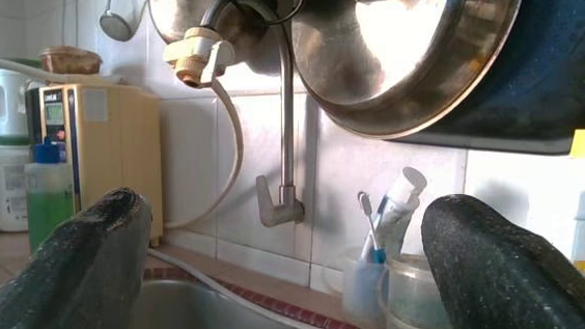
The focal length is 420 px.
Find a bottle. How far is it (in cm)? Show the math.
Pixel: (49, 177)
Opposite edges: (26, 195), (71, 193)
Apparent size = √((71 − 26)² + (195 − 193)²) = 45 px
True size ≈ 5.9 cm
Distance = focal length × true size ÷ apparent size = 420 × 5.9 ÷ 45 = 55.1 cm
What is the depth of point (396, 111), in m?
0.432
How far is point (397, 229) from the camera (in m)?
0.446
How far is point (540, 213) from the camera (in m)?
0.352
